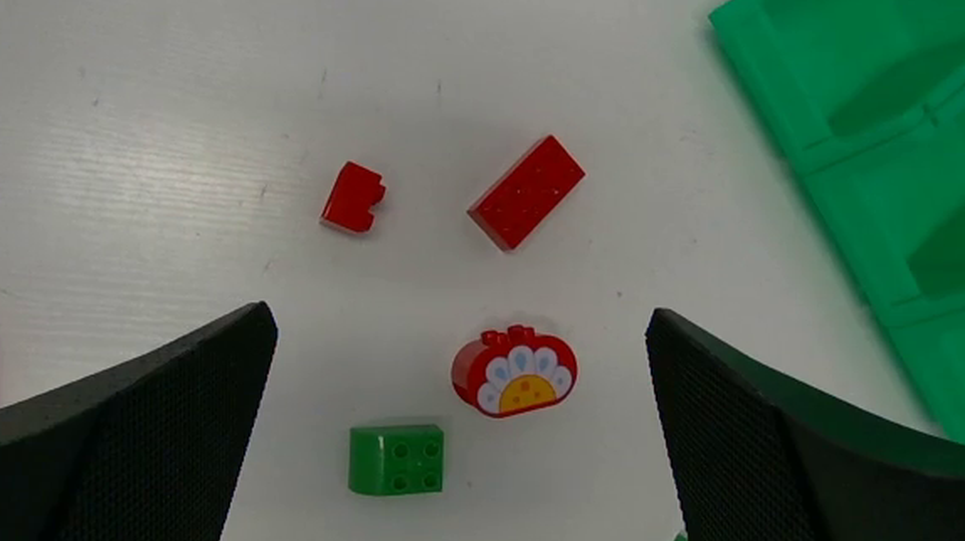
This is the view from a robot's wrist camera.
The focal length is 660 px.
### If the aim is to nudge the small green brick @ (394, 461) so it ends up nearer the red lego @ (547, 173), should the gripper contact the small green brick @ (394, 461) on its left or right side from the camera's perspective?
left

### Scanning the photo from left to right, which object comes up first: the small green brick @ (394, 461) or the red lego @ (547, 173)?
the small green brick

